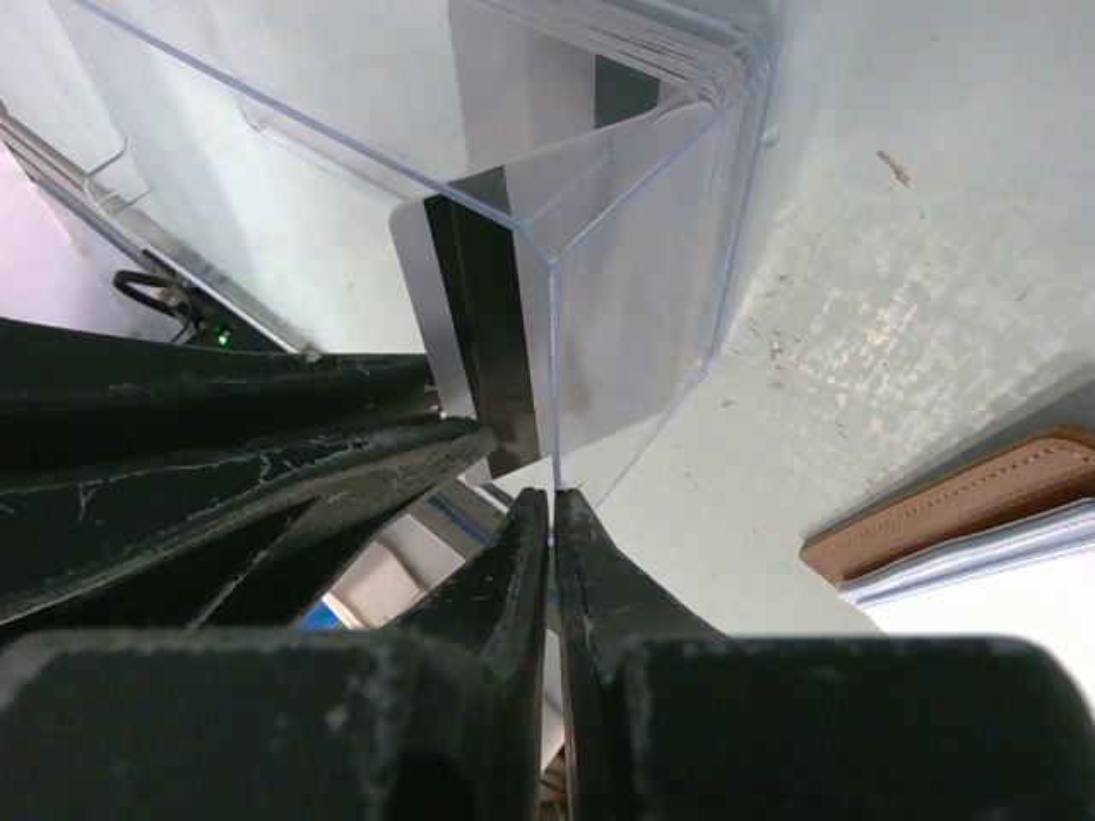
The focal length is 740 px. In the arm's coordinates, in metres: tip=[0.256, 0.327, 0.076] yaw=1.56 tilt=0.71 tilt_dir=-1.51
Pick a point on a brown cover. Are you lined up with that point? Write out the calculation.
Brown cover: pixel (1063, 466)
Where the gripper would land if it went straight down: (720, 326)
Gap right in the image: about 0.074 m
Gap up in the image: about 0.018 m, after correcting for the viewing angle (in raw pixels, the point is below the landing spot)
Image right, in the arm's axes = (cos(yaw), sin(yaw)) = (cos(1.56), sin(1.56)) = (0.011, 1.000)
Image up, in the arm's axes = (-sin(yaw), cos(yaw)) = (-1.000, 0.011)
Move = gap right * image right + gap up * image up = 0.074 * (0.011, 1.000) + 0.018 * (-1.000, 0.011) = (-0.017, 0.074) m
Target = tip + move = (0.256, 0.327) + (-0.017, 0.074) = (0.239, 0.401) m
Length of the move = sqrt((-0.017)^2 + 0.074^2) = 0.076 m
Lined up (within 0.02 m)? 0.076 >= 0.02, so no
